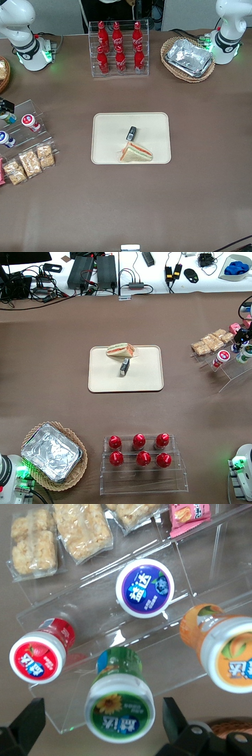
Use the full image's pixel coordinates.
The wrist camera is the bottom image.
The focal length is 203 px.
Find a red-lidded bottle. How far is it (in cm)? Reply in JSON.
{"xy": [40, 656], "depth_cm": 20.7}
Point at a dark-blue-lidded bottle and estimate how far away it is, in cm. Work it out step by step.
Position in the image: (145, 588)
Opposite edges: (145, 558), (145, 618)
Apparent size = 618 − 558 = 60 px
True size ≈ 5.5 cm
Depth = focal length × true size / apparent size = 203 × 5.5 / 60 = 18.6 cm
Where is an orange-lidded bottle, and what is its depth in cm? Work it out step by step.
Position in the image: (237, 653)
Opposite edges: (217, 686), (241, 615)
Apparent size = √((241 − 217)² + (686 − 615)²) = 75 px
True size ≈ 5.5 cm
Depth = focal length × true size / apparent size = 203 × 5.5 / 75 = 14.9 cm
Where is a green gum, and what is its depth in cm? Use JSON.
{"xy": [119, 705], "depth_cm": 15.2}
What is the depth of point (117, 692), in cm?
14.9
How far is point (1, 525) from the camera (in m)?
0.324
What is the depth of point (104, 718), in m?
0.155
